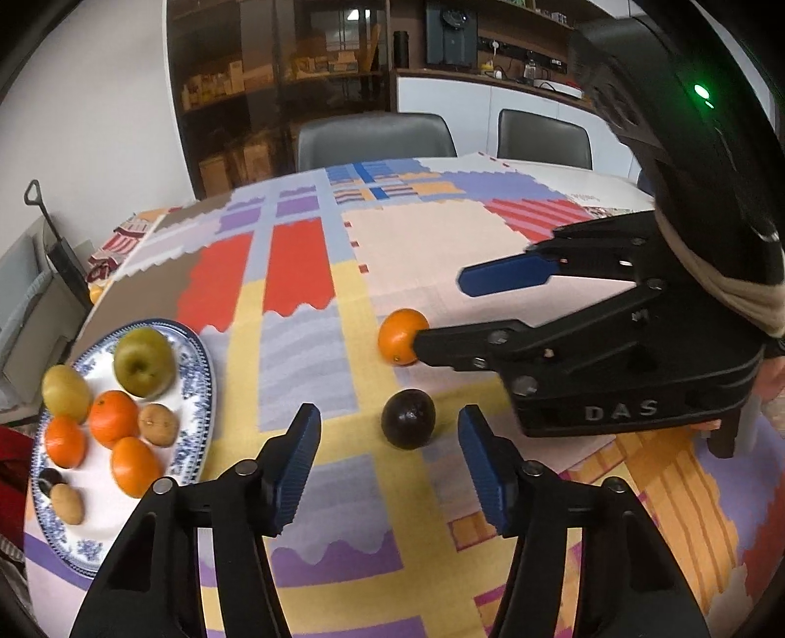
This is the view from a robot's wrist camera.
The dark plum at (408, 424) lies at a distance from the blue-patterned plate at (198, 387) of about 0.131 m.
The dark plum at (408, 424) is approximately 0.027 m in width.
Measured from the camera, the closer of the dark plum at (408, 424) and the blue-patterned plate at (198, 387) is the dark plum.
